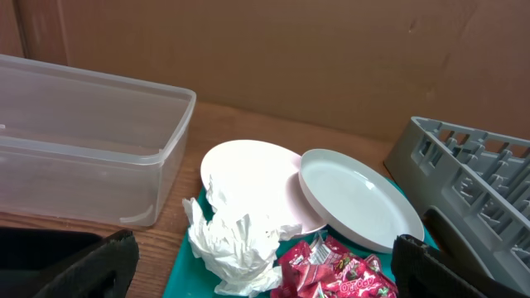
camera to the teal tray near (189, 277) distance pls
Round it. The teal tray near (189, 277) lies at roughly 25 cm from the camera.
